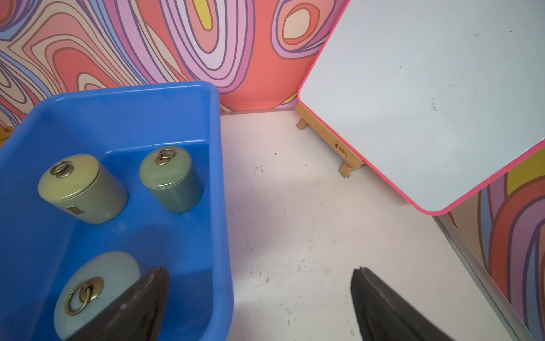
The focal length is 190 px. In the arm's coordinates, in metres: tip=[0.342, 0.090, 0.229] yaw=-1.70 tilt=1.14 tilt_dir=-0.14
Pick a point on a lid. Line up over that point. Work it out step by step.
Lid: pixel (76, 169)
Where the gripper would land: (262, 315)
Offset right in the picture ≈ -0.280 m
Offset up in the picture ≈ 0.157 m
Picture right, in the arm's axes = (cos(yaw), sin(yaw)) = (cos(-1.70), sin(-1.70)) = (-0.129, -0.992)
Picture up, in the arm's axes = (-sin(yaw), cos(yaw)) = (0.992, -0.129)
Move = offset right × picture right + offset up × picture up = -0.280 × (-0.129, -0.992) + 0.157 × (0.992, -0.129) = (0.192, 0.258) m
Target = tip + move = (0.342, 0.090) + (0.192, 0.258) = (0.534, 0.348) m
Distance to move = √(0.192² + 0.258²) = 0.322 m
Lined up before the move (within 0.02 m)? 0.322 ≥ 0.02, so no
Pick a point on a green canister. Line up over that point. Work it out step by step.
Green canister: pixel (169, 176)
Where the gripper would land: (262, 315)
Offset right in the picture ≈ -0.143 m
Offset up in the picture ≈ 0.153 m
Picture right, in the arm's axes = (cos(yaw), sin(yaw)) = (cos(-1.70), sin(-1.70)) = (-0.129, -0.992)
Picture up, in the arm's axes = (-sin(yaw), cos(yaw)) = (0.992, -0.129)
Move = offset right × picture right + offset up × picture up = -0.143 × (-0.129, -0.992) + 0.153 × (0.992, -0.129) = (0.170, 0.122) m
Target = tip + move = (0.342, 0.090) + (0.170, 0.122) = (0.512, 0.212) m
Distance to move = √(0.170² + 0.122²) = 0.209 m
Lined up before the move (within 0.02 m)? 0.209 ≥ 0.02, so no
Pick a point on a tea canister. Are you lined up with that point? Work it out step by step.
Tea canister: pixel (78, 186)
Where the gripper would land: (262, 315)
Offset right in the picture ≈ -0.267 m
Offset up in the picture ≈ 0.134 m
Picture right, in the arm's axes = (cos(yaw), sin(yaw)) = (cos(-1.70), sin(-1.70)) = (-0.129, -0.992)
Picture up, in the arm's axes = (-sin(yaw), cos(yaw)) = (0.992, -0.129)
Move = offset right × picture right + offset up × picture up = -0.267 × (-0.129, -0.992) + 0.134 × (0.992, -0.129) = (0.167, 0.248) m
Target = tip + move = (0.342, 0.090) + (0.167, 0.248) = (0.509, 0.338) m
Distance to move = √(0.167² + 0.248²) = 0.299 m
Lined up (within 0.02 m)? 0.299 ≥ 0.02, so no
